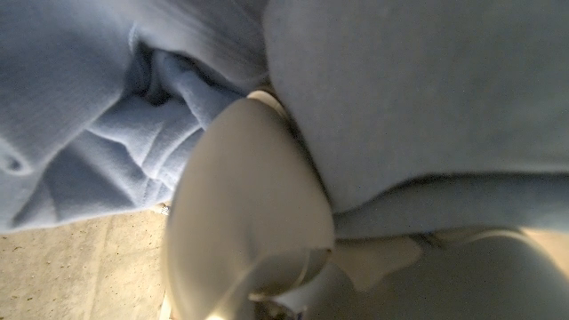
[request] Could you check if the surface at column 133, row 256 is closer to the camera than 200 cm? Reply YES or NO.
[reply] YES
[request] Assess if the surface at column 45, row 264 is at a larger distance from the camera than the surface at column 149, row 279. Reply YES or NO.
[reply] NO
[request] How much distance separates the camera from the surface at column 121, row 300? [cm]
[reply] roughly 88.2 cm
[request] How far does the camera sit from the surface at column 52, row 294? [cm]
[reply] roughly 65.6 cm
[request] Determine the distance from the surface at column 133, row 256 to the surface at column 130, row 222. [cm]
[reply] roughly 15.7 cm
